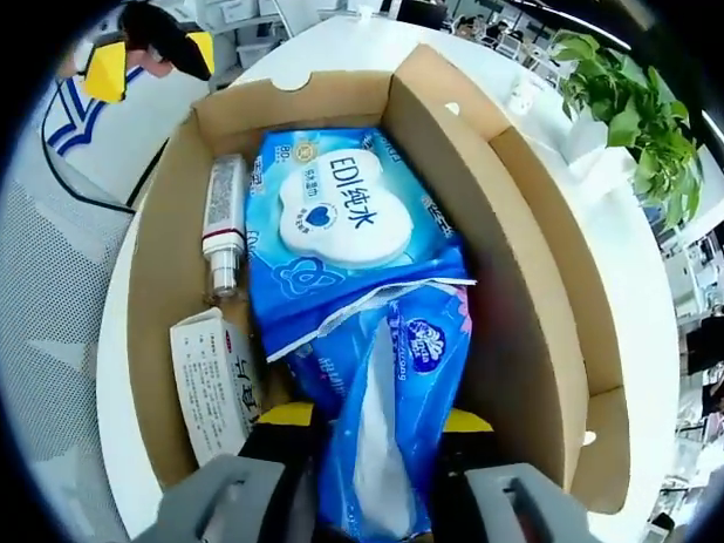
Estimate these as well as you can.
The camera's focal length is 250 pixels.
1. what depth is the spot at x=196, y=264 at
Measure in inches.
I'd say 5.3in.
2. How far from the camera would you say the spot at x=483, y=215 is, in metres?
Looks like 0.103m.
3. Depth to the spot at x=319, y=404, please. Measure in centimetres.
That's 9.6cm.
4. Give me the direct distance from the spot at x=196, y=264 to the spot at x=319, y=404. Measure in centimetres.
About 11.4cm apart.
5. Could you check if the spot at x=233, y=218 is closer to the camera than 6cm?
No
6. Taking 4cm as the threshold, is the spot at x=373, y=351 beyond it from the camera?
Yes
